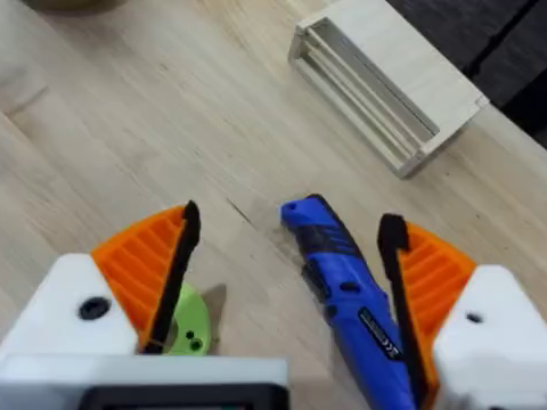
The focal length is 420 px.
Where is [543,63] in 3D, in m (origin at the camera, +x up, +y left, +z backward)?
(0.639, -1.212, -1.842)

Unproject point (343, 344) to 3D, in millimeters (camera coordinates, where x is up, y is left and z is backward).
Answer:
(-113, -57, -339)

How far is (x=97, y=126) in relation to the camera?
39.6 centimetres

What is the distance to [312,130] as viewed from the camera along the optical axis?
1.425 ft

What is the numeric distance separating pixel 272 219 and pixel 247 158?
0.066 m

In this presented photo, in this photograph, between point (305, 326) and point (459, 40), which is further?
point (459, 40)

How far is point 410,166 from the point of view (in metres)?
0.408

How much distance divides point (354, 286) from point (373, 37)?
0.255 m

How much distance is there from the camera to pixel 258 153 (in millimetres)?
414

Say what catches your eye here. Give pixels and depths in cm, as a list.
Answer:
- blue screwdriver [342, 289]: 34.3 cm

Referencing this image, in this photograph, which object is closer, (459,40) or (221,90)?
(221,90)

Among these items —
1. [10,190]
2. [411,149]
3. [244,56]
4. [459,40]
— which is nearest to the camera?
[10,190]

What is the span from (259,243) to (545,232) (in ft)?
1.002

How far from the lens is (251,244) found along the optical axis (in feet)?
1.245

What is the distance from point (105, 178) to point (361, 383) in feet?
0.922

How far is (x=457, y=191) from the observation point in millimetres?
437

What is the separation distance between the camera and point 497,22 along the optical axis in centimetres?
188.3

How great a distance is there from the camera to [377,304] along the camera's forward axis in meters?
0.339
